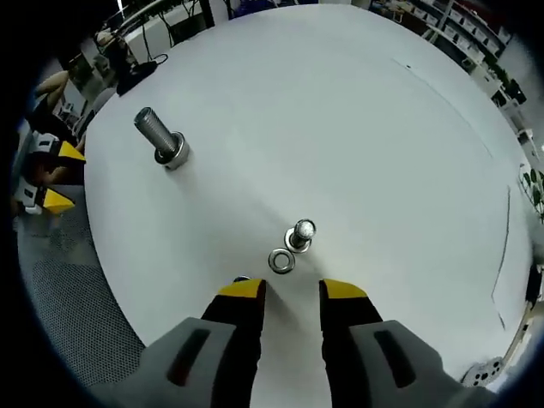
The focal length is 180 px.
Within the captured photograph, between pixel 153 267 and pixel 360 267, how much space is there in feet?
0.595

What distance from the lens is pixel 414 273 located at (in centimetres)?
11.5

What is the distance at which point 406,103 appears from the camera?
16.9cm

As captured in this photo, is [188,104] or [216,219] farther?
[188,104]

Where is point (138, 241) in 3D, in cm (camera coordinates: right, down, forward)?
(-13.5, 3.8, 14.3)

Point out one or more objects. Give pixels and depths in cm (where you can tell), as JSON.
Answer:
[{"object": "thin threaded stud", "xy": [302, 233], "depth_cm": 7.7}, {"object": "steel washer", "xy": [281, 261], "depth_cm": 13.0}, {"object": "smaller ring", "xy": [241, 279]}, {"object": "thick bolt", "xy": [161, 139], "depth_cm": 12.9}, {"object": "white table", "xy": [341, 109], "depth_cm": 16.7}]

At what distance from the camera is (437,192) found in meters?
0.133

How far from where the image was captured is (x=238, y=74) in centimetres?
19.8

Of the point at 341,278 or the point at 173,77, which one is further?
the point at 173,77

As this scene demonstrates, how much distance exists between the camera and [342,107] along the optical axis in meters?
0.168

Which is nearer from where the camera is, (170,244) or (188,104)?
(170,244)

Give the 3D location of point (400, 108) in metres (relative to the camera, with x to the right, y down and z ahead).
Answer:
(0.164, -0.125, 0.166)

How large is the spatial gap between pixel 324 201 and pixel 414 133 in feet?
0.498

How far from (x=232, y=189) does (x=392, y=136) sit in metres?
0.173

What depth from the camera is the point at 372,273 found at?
12.1cm

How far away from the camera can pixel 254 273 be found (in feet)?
0.424

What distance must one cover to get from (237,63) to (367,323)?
1.038 ft

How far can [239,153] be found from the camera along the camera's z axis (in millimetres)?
159
